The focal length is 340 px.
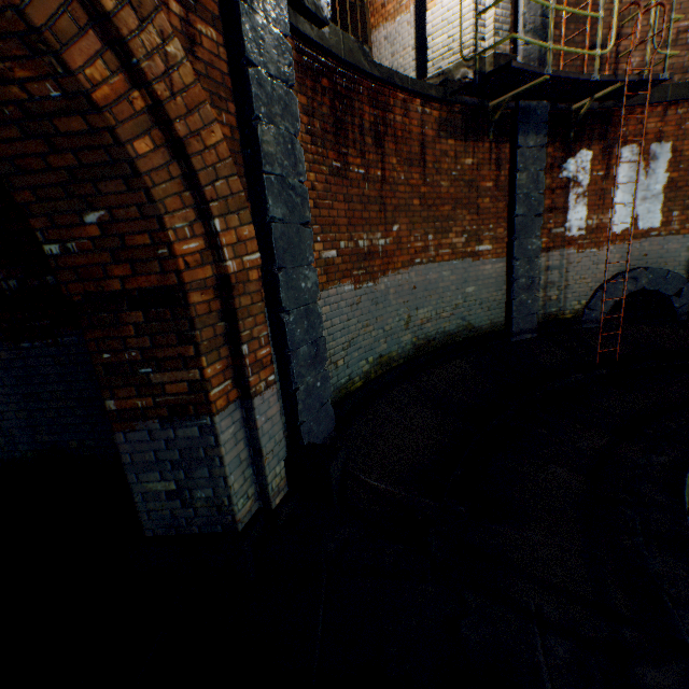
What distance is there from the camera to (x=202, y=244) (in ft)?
8.08

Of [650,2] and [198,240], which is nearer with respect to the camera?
[198,240]

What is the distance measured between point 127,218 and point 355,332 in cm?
304

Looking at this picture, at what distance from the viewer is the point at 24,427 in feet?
11.8

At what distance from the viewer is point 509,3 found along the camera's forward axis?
5543 mm

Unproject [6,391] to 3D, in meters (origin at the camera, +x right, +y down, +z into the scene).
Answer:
(-3.40, 0.47, 3.47)

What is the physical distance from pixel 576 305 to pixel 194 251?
793 cm

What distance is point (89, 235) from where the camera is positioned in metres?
2.23

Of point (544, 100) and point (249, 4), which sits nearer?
point (249, 4)

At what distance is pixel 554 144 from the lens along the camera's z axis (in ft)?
21.4

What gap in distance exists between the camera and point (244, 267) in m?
2.69

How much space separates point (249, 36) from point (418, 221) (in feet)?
11.4

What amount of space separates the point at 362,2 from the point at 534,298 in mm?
7311

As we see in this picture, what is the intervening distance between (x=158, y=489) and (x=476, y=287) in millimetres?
5990

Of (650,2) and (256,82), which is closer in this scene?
(256,82)

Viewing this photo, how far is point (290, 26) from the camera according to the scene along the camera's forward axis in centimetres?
325

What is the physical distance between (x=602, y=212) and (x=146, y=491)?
8.93m

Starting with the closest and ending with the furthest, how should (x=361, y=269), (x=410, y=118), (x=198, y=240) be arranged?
(x=198, y=240)
(x=361, y=269)
(x=410, y=118)

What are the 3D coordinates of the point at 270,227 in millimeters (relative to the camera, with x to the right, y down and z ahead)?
(-629, -996, 2938)

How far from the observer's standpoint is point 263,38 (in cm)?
276

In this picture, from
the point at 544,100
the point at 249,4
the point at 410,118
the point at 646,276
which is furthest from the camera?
the point at 646,276

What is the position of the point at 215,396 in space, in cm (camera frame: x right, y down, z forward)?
(-99, 40, 265)

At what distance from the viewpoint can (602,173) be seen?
22.3ft
